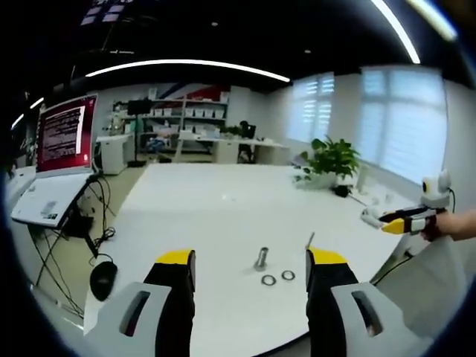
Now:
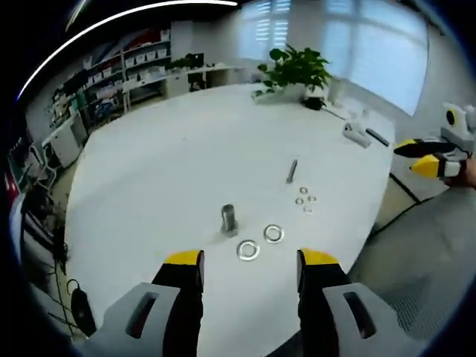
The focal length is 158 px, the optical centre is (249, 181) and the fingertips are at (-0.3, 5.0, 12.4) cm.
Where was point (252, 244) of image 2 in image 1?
[273, 278]
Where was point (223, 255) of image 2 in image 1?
[250, 282]
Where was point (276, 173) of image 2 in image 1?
[299, 239]
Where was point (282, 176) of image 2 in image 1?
[302, 241]
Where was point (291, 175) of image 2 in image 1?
[309, 242]
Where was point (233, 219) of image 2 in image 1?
[266, 257]
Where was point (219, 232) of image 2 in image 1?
[252, 266]
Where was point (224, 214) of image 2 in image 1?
[261, 252]
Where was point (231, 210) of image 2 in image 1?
[266, 252]
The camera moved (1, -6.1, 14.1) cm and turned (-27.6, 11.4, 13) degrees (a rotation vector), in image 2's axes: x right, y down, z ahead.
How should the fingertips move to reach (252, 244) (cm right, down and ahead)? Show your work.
In image 1: (273, 278)
Lens distortion: too large to triangulate
Depth ≈ 24.6 cm
Right of the camera ≈ 0.5 cm
Down from the camera ≈ 10.4 cm
Offset = (right, down, depth) - fingertips = (0.5, 10.4, 24.6) - (-0.3, 5.0, 12.4) = (0.8, 5.4, 12.2) cm
Between the fingers? no
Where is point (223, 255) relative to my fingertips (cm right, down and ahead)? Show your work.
In image 1: (250, 282)
Lens distortion: too large to triangulate
Depth ≈ 23.0 cm
Right of the camera ≈ -4.1 cm
Down from the camera ≈ 11.7 cm
Offset = (right, down, depth) - fingertips = (-4.1, 11.7, 23.0) - (-0.3, 5.0, 12.4) = (-3.8, 6.7, 10.6) cm
Between the fingers? no
